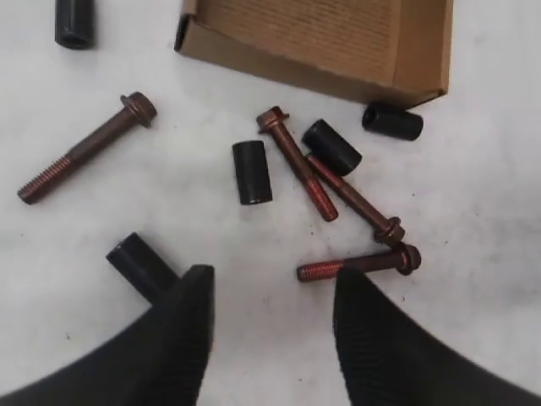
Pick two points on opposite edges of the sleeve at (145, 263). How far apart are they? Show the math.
True span ≈ 1.8 cm
Edge pixels: (128, 281), (156, 253)
Span in pixels = √((156 - 128)² + (281 - 253)²) = 40 px
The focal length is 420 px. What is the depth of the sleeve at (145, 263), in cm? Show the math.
Distance from the camera = focal length · true span / span in pixels = 420 · 1.8 / 40 = 18.9 cm
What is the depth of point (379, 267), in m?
0.244
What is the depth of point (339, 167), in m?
0.245
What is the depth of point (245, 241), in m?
0.229
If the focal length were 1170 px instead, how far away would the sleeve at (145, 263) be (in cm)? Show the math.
Distance from the camera = focal length · true span / span in pixels = 1170 · 1.8 / 40 = 52.6 cm
